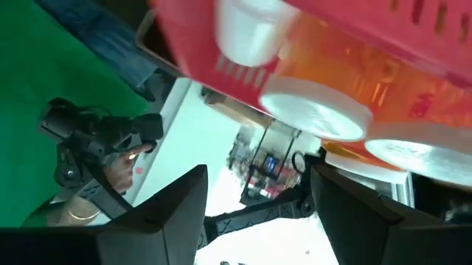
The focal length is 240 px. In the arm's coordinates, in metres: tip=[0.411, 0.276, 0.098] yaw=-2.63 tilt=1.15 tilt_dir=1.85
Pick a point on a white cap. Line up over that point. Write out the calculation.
White cap: at (308, 105)
Going straight down, the gripper lands at: (290, 120)
Error right in the picture ≈ 0.000 m
Error up in the picture ≈ 0.027 m
Picture right, in the arm's axes = (cos(yaw), sin(yaw)) = (cos(-2.63), sin(-2.63)) = (-0.872, -0.490)
Picture up, in the arm's axes = (-sin(yaw), cos(yaw)) = (0.490, -0.872)
Move = error right × picture right + error up × picture up = 0.000 × (-0.872, -0.490) + 0.027 × (0.490, -0.872) = (0.013, -0.024) m
Target = tip + move = (0.411, 0.276) + (0.013, -0.024) = (0.424, 0.252) m
Distance to move = √(0.013² + (-0.024)²) = 0.027 m
Lined up before the move (within 0.02 m)? 0.027 ≥ 0.02, so no
